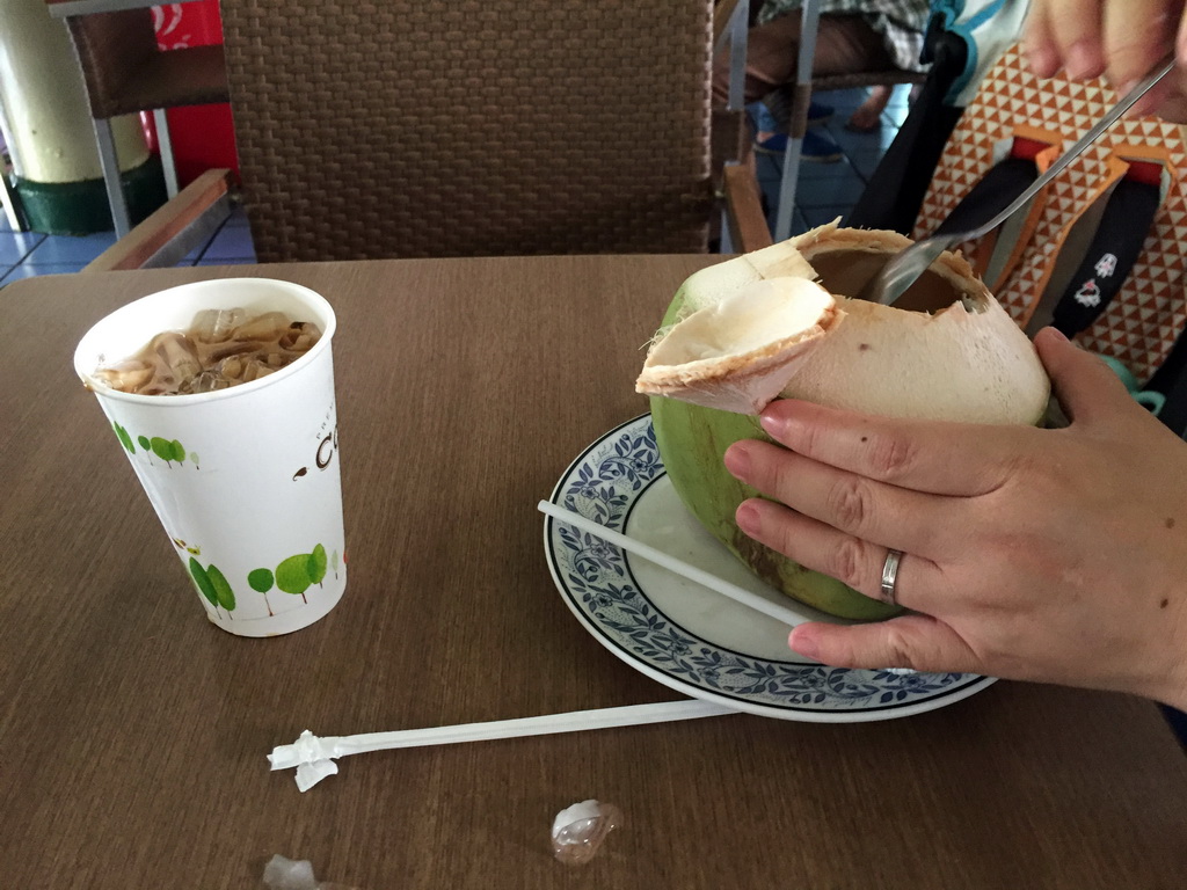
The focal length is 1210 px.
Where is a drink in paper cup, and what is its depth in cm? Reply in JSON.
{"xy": [235, 452], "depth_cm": 39.8}
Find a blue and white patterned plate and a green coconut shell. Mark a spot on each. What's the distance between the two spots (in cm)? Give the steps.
Blue and white patterned plate: pixel (697, 613), depth: about 45.5 cm
Green coconut shell: pixel (725, 496), depth: about 45.6 cm
Difference in the image plane: about 4.6 cm
Depth difference = 45.6 - 45.5 = 0.1 cm
Distance = sqrt(difference in the image plane^2 + depth difference^2) = sqrt(4.6^2 + 0.1^2) = 4.6 cm
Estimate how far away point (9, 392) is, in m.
0.592
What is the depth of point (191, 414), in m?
0.382
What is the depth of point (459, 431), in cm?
56.6
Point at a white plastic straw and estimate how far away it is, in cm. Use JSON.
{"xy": [575, 721], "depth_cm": 41.9}
